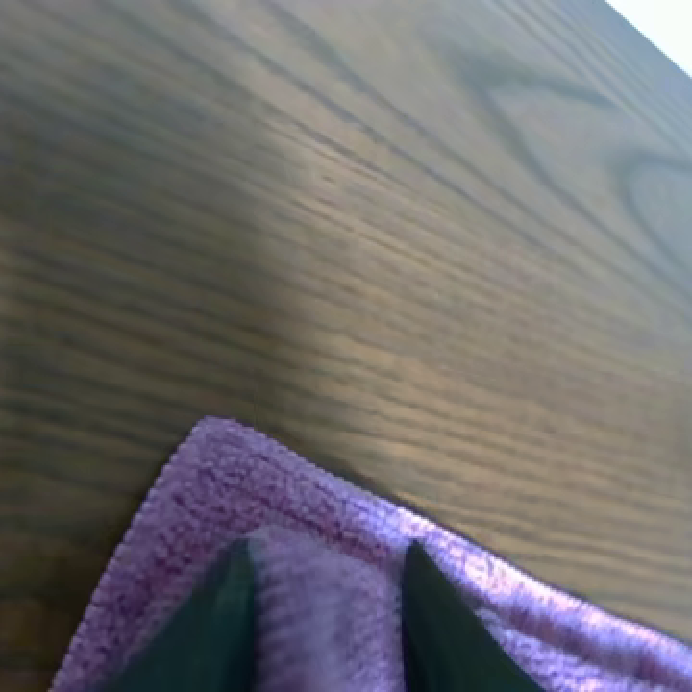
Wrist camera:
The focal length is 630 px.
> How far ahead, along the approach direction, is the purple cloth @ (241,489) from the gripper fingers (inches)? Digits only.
1.4
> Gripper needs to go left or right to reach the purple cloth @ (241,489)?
left
